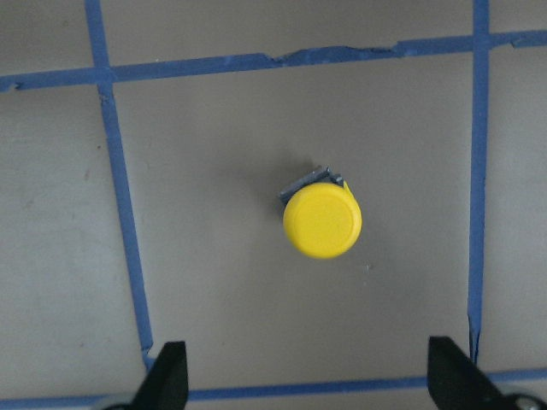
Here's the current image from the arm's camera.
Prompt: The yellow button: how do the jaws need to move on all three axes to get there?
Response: 11 mm right, 48 mm up, 47 mm forward

